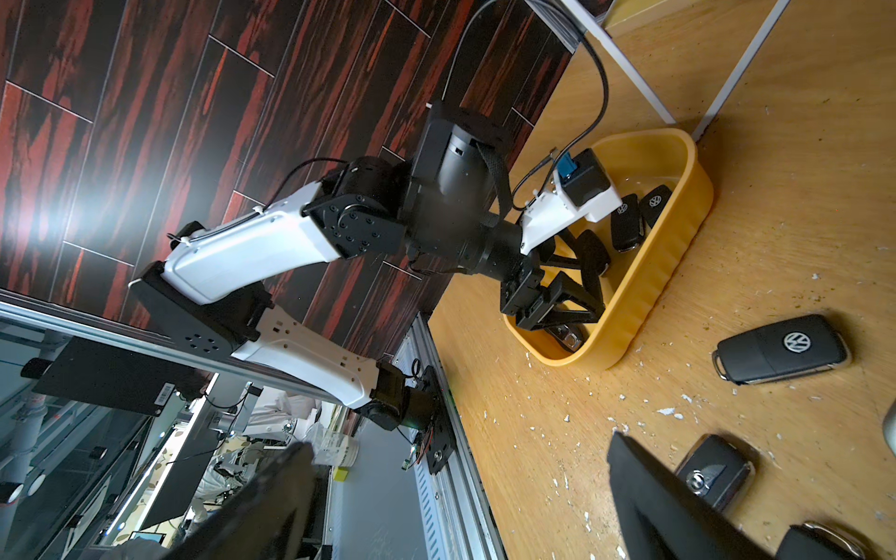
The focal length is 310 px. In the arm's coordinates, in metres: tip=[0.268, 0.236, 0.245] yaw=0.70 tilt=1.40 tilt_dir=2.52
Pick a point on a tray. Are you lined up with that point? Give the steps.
Tray: at (654, 271)
Spot straight below the gripper: (777, 546)
Error right in the image ~ 0.029 m (measured in the arm's xy plane; from this camera angle, the point appears left of the landing spot)
Error up in the image ~ 0.178 m
Image right, in the arm's axes = (cos(yaw), sin(yaw)) = (cos(0.70), sin(0.70)) = (0.765, 0.644)
Image up, in the arm's axes = (-sin(yaw), cos(yaw)) = (-0.644, 0.765)
Move = error right * image right + error up * image up = 0.029 * (0.765, 0.644) + 0.178 * (-0.644, 0.765) = (-0.092, 0.155) m
Target = tip + move = (0.268, 0.236) + (-0.092, 0.155) = (0.176, 0.391) m
Length of the move = sqrt((-0.092)**2 + 0.155**2) = 0.180 m
Lined up (within 0.02 m)? 0.180 >= 0.02, so no
